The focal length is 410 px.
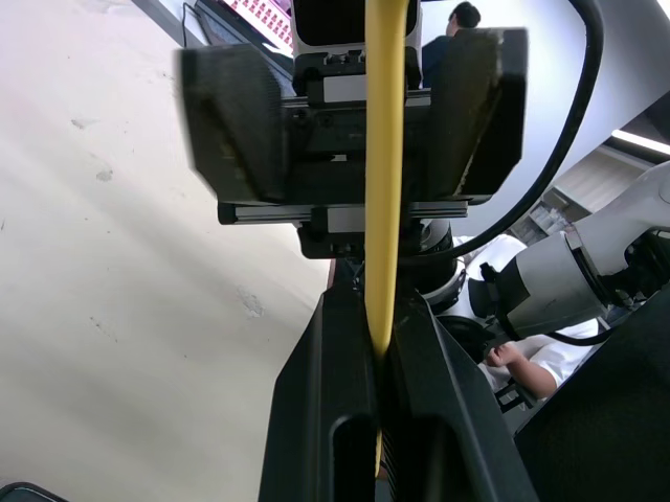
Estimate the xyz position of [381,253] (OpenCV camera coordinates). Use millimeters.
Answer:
(8, 1, 61)

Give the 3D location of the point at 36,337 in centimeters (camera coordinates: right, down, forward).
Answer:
(-13.1, 3.9, 18.1)

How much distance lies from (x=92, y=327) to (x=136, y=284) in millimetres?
43

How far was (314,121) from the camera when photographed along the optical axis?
125mm

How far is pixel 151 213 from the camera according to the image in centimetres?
29.5

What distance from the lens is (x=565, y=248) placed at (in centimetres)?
27.3

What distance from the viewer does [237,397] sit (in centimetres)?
23.8

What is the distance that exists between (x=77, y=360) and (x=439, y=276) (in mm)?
216

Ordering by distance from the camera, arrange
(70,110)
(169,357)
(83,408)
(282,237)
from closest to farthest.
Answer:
(83,408), (169,357), (70,110), (282,237)

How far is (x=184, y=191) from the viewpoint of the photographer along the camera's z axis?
13.57 inches

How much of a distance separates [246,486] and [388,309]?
0.603 feet

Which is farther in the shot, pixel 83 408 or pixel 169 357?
pixel 169 357

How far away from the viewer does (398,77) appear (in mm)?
56

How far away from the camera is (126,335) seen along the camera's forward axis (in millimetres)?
214

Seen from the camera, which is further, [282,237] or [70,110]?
[282,237]

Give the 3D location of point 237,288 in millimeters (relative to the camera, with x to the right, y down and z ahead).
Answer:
(-70, 29, 308)

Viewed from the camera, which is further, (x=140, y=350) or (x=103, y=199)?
(x=103, y=199)

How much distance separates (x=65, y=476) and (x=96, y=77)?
13.41 inches

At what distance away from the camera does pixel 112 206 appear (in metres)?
0.271

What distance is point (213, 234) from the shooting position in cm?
33.2

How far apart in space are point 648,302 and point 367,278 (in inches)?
9.36

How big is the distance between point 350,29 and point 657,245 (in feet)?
0.736

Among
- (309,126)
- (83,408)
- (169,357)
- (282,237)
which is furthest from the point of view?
(282,237)
